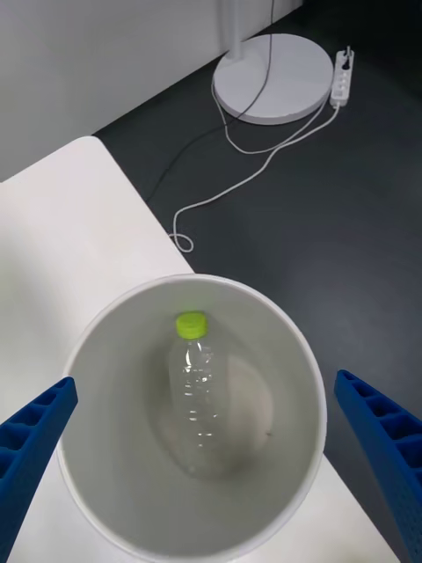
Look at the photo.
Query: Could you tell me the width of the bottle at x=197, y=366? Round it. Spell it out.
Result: Six centimetres
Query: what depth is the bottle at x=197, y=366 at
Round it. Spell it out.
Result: Thirty-five centimetres
